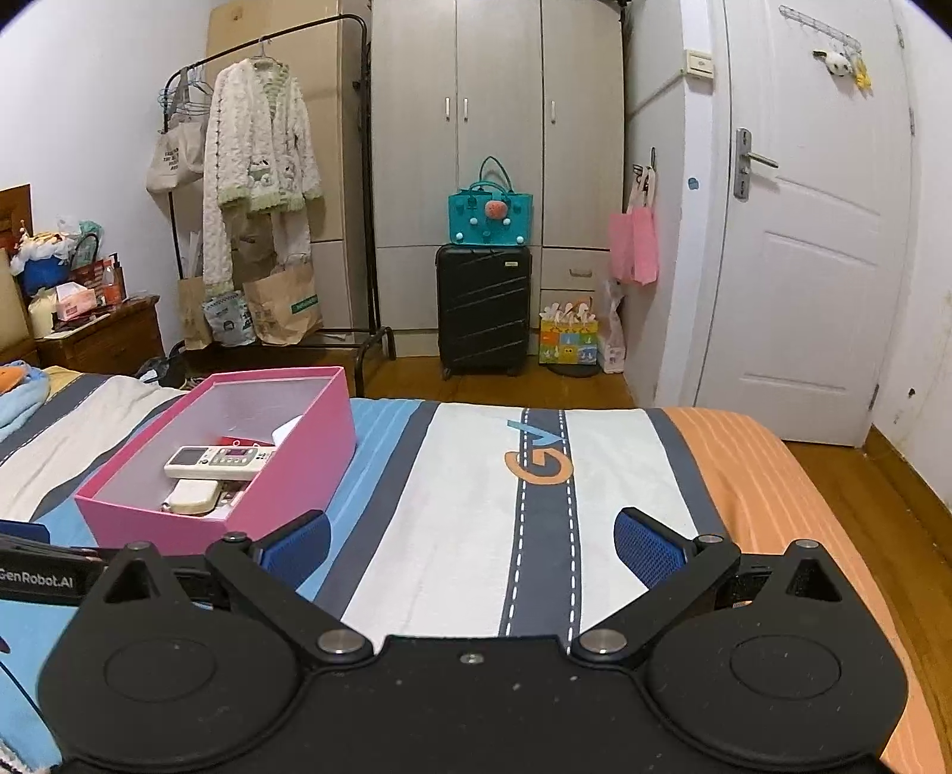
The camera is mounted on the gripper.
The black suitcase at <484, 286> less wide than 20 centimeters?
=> no
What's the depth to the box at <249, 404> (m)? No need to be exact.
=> 0.54 meters
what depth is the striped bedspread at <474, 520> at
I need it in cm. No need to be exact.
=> 43 centimeters
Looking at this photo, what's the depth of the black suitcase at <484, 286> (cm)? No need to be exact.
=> 162 centimeters
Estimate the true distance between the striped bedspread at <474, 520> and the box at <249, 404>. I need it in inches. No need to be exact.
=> 13 inches
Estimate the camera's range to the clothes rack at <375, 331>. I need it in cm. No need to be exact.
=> 173 centimeters
